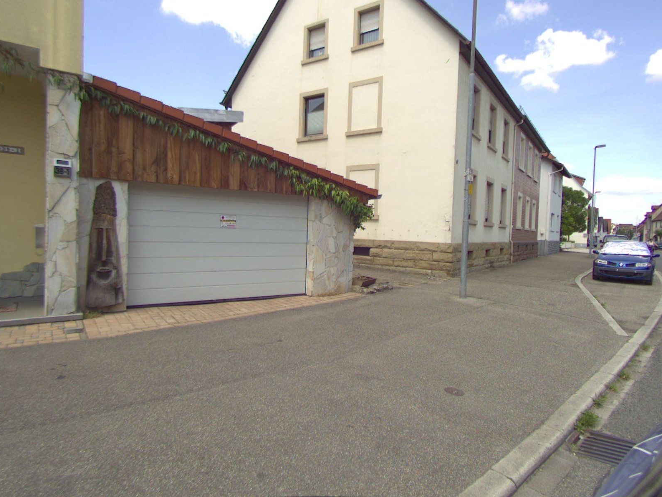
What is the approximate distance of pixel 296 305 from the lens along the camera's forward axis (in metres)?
7.40

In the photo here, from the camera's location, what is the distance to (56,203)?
17.8 ft

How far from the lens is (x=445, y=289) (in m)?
9.95

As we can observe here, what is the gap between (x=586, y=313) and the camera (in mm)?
8168

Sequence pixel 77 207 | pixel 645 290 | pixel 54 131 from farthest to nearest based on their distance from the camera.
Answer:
pixel 645 290
pixel 77 207
pixel 54 131

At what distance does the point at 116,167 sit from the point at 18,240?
78.1 inches

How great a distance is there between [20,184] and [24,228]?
67cm

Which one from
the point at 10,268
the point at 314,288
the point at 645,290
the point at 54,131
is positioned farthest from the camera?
the point at 645,290

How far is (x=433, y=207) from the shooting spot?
13152 millimetres

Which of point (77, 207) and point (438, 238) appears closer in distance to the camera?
point (77, 207)

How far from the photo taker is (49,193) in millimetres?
5359

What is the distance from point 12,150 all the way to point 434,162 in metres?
10.8

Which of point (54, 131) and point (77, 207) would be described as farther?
point (77, 207)

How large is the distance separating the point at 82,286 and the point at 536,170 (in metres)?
26.7

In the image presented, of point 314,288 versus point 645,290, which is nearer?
point 314,288

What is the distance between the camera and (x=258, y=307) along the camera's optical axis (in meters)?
7.11

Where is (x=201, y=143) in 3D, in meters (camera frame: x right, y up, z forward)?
(-2.17, 1.69, 6.79)

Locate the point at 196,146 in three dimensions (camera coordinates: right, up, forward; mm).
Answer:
(-2231, 1623, 6723)

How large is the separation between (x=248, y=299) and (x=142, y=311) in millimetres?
2005

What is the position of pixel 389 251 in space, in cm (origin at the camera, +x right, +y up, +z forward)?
(196, -10, 1391)

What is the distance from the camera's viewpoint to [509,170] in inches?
739

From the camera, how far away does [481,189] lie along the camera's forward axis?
15.3 meters

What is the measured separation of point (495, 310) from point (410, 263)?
589cm
